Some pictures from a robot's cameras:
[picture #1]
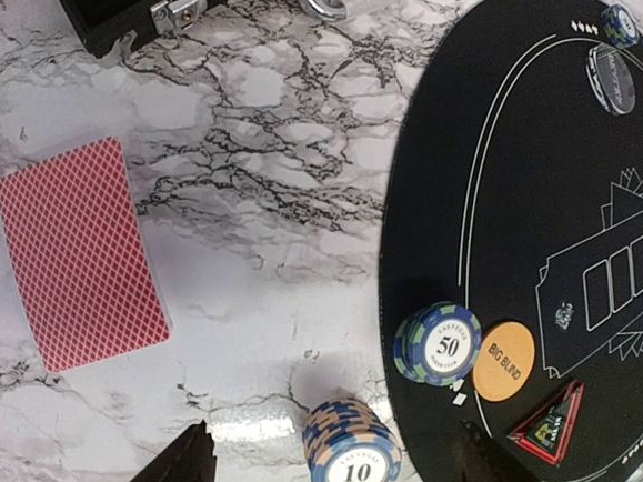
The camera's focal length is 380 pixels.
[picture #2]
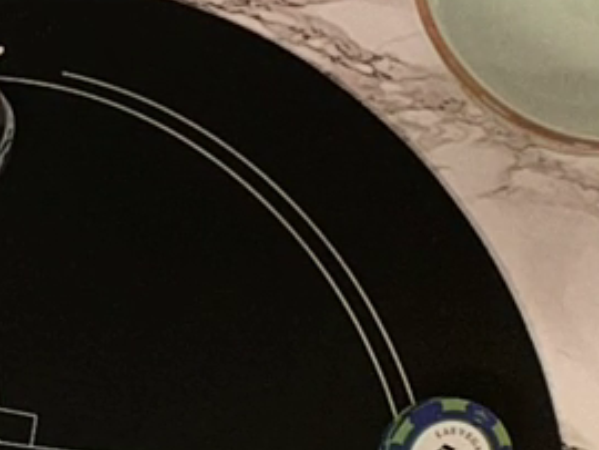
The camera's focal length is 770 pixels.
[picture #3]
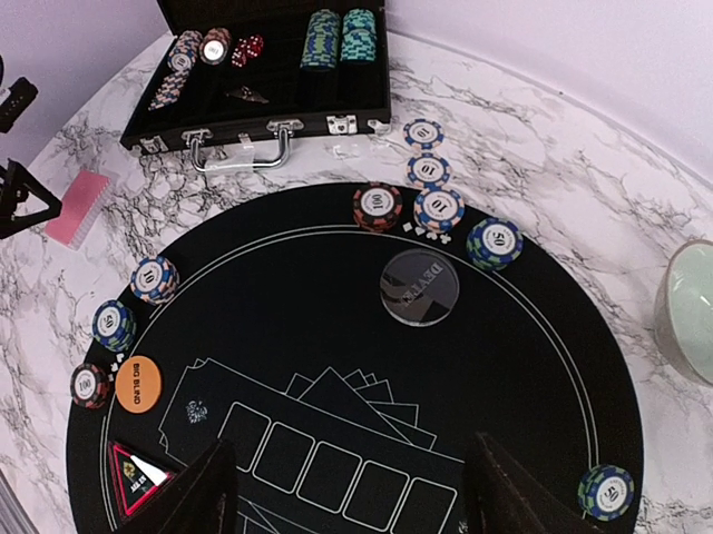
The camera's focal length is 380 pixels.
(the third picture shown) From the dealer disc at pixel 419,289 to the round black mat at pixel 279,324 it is 110 mm.
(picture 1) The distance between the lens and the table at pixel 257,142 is 167 mm.
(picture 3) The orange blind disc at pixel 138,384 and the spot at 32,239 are 272 mm apart.
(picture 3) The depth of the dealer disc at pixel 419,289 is 285 mm.
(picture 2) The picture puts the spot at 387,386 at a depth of 255 mm.
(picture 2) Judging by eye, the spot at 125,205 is 279 mm from the camera.
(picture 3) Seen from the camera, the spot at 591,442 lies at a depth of 225 mm.
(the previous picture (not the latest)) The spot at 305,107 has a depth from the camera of 287 mm.
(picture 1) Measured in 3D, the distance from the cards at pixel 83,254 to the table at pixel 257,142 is 91 mm.
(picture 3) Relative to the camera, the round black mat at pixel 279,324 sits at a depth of 291 mm.
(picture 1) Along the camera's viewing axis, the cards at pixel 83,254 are 133 mm out.
